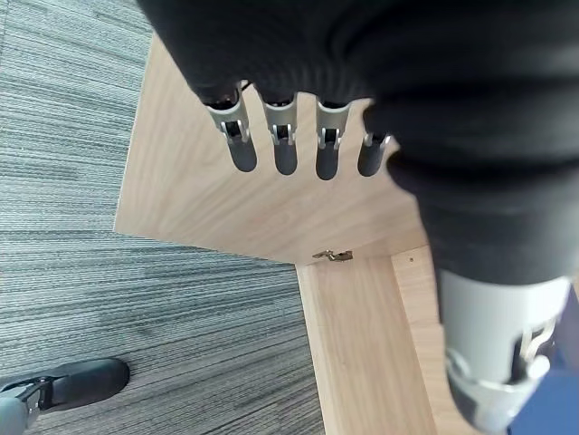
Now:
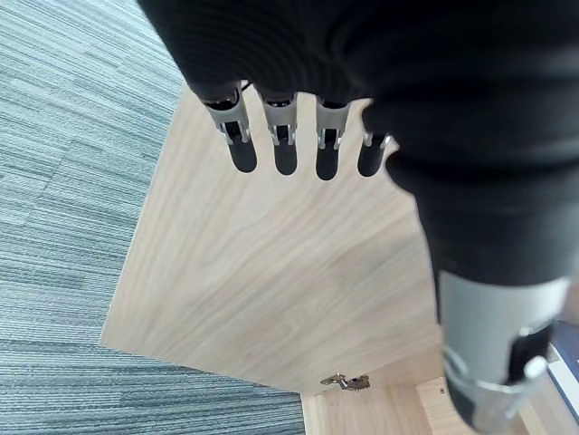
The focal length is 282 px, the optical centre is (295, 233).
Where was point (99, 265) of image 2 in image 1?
[87, 155]
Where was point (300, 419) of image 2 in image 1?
[295, 281]
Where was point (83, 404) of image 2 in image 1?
[114, 278]
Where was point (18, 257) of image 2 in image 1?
[2, 151]
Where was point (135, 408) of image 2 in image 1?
[159, 279]
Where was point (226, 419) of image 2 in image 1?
[236, 283]
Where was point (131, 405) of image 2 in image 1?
[155, 277]
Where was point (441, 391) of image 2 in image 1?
[411, 260]
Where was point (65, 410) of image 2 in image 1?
[99, 284]
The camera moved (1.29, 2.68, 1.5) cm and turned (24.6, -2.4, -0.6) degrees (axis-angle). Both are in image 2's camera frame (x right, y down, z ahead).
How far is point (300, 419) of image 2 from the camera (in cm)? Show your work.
Match in image 1: (295, 281)
Lens distortion: small
With the camera's turn undone = (295, 281) rotated by (-24.6, 2.4, 0.6) degrees = (307, 425)
Shift in x = 307 - 300 = 7 px, too small to triangulate
Depth ≈ 59.2 cm
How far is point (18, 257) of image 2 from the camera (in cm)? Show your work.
Match in image 1: (2, 151)
Lens distortion: small
With the camera's turn undone = (2, 151) rotated by (-24.6, 2.4, 0.6) degrees = (34, 273)
Shift in x = 34 - 18 = 16 px
Pixels from centre = 34 - 295 = -261 px
Depth = (focal length * move right - pixels from centre * move ahead) / shift = (282 * 1.29 - (-261) * 1.5) / 16 = (363.78 - (-391.5)) / 16 = 755.28 / 16 = 47.2 cm
